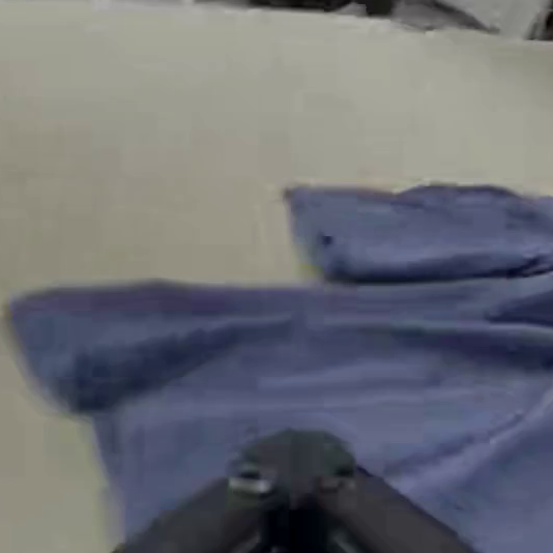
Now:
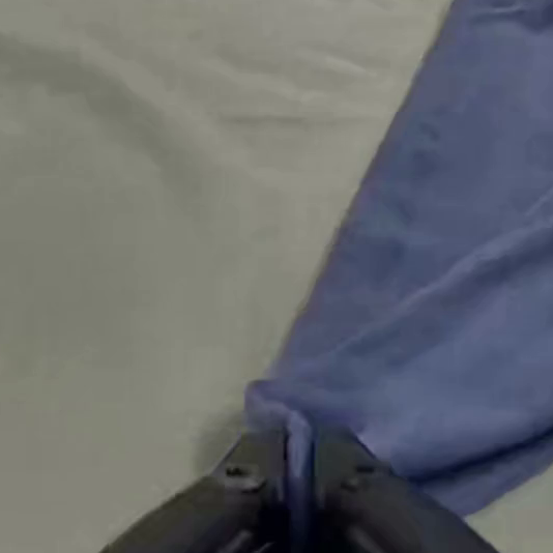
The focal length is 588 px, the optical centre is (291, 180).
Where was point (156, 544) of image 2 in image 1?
on the gripper
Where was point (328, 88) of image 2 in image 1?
out of view
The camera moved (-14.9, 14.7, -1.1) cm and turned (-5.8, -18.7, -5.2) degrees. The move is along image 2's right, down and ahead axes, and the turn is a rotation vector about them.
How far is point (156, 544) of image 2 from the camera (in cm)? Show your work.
Same point in image 1: it moves with the camera, so can't triangulate
Depth by eye ≈ 7.2 cm
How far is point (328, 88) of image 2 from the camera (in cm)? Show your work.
Same point in image 1: out of view, so can't triangulate
Depth by eye ≈ 27.3 cm
